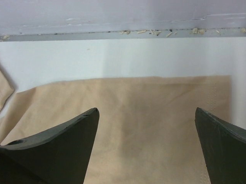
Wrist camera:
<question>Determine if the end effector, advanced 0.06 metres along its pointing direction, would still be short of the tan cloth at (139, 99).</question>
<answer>no</answer>
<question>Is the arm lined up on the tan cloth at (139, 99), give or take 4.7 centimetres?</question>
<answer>yes</answer>
